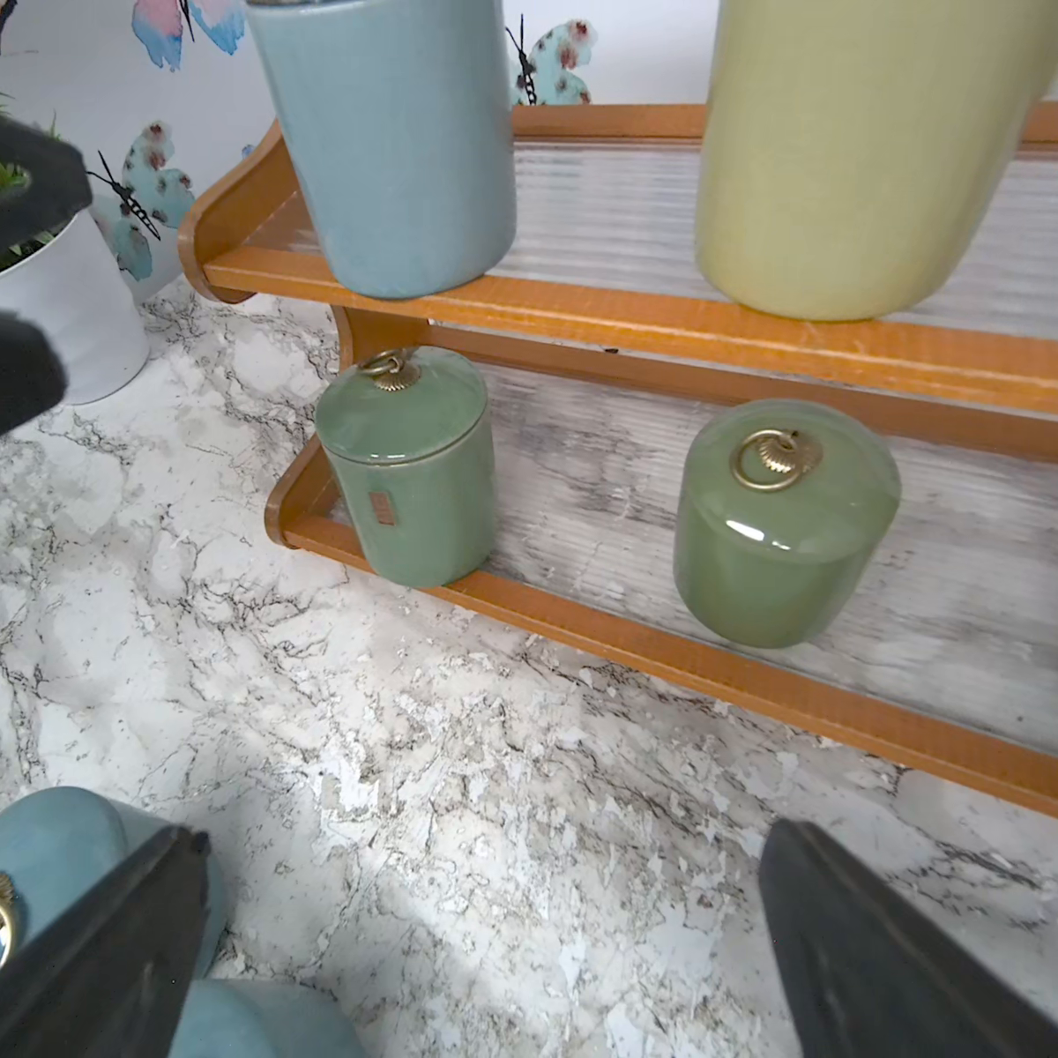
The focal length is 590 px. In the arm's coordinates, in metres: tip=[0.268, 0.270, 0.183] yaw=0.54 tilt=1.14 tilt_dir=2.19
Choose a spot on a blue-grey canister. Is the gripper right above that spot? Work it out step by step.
Blue-grey canister: pixel (386, 75)
Spot straight below the gripper: (547, 963)
Error right in the picture ≈ -0.016 m
Error up in the picture ≈ 0.169 m
Picture right, in the arm's axes = (cos(yaw), sin(yaw)) = (cos(0.54), sin(0.54)) = (0.858, 0.514)
Picture up, in the arm's axes = (-sin(yaw), cos(yaw)) = (-0.514, 0.858)
Move = error right * picture right + error up * picture up = -0.016 * (0.858, 0.514) + 0.169 * (-0.514, 0.858) = (-0.101, 0.137) m
Target = tip + move = (0.268, 0.270) + (-0.101, 0.137) = (0.167, 0.407) m
Distance to move = sqrt((-0.101)^2 + 0.137^2) = 0.170 m
Lined up (within 0.02 m)? 0.170 >= 0.02, so no
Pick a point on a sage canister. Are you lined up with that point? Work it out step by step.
Sage canister: pixel (792, 479)
Spot straight below the gripper: (547, 963)
Error right in the picture ≈ 0.102 m
Error up in the picture ≈ 0.123 m
Picture right, in the arm's axes = (cos(yaw), sin(yaw)) = (cos(0.54), sin(0.54)) = (0.858, 0.514)
Picture up, in the arm's axes = (-sin(yaw), cos(yaw)) = (-0.514, 0.858)
Move = error right * picture right + error up * picture up = 0.102 * (0.858, 0.514) + 0.123 * (-0.514, 0.858) = (0.024, 0.158) m
Target = tip + move = (0.268, 0.270) + (0.024, 0.158) = (0.292, 0.428) m
Distance to move = sqrt(0.024^2 + 0.158^2) = 0.160 m
Lined up (within 0.02 m)? 0.160 >= 0.02, so no
